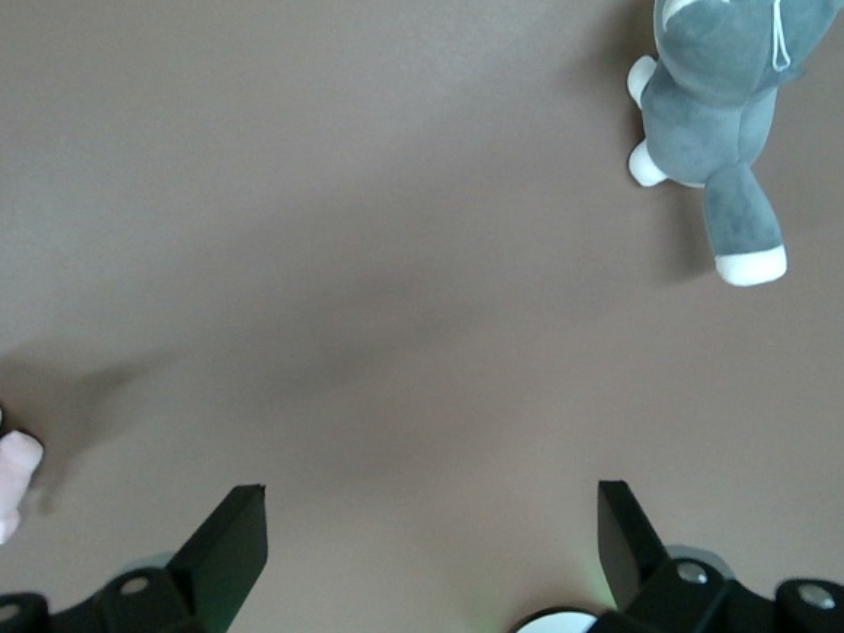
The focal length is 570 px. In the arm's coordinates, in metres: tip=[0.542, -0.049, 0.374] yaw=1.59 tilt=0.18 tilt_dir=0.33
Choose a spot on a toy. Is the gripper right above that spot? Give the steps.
Toy: at (748, 3)
Spot straight below the gripper: (430, 237)
Gap right in the picture ~ 0.202 m
Gap up in the picture ~ 0.172 m
Picture right, in the arm's axes = (cos(yaw), sin(yaw)) = (cos(1.59), sin(1.59)) = (-0.019, 1.000)
Picture up, in the arm's axes = (-sin(yaw), cos(yaw)) = (-1.000, -0.019)
Move = gap right * picture right + gap up * picture up = 0.202 * (-0.019, 1.000) + 0.172 * (-1.000, -0.019) = (-0.176, 0.199) m
New position = tip + move = (0.542, -0.049) + (-0.176, 0.199) = (0.366, 0.150) m
Distance to move = sqrt((-0.176)**2 + 0.199**2) = 0.266 m
Lined up (within 0.02 m)? 0.266 >= 0.02, so no
